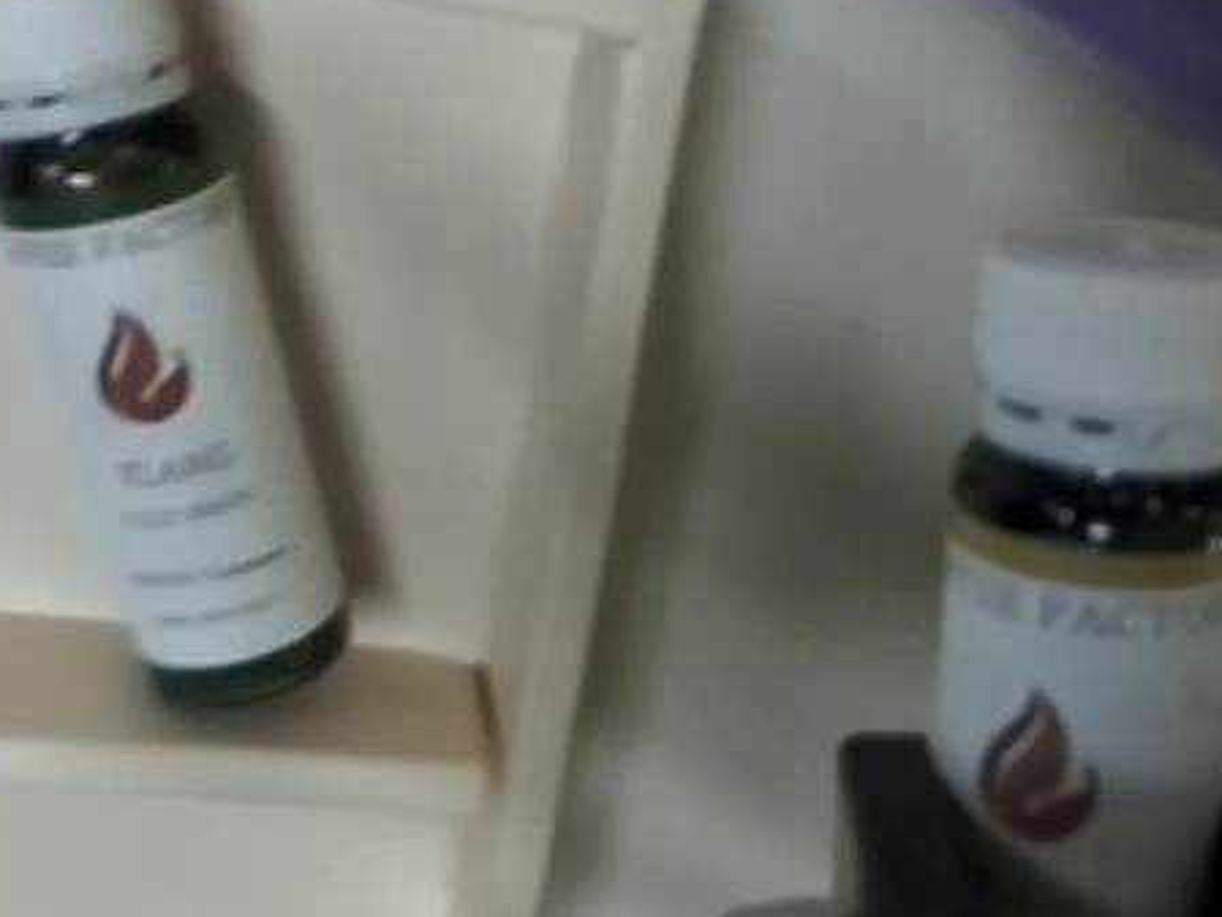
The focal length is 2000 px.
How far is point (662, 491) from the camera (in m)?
0.246
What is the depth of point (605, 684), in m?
0.256
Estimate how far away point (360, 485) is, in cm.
23.3
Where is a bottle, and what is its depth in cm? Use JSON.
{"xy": [110, 183], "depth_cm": 19.4}
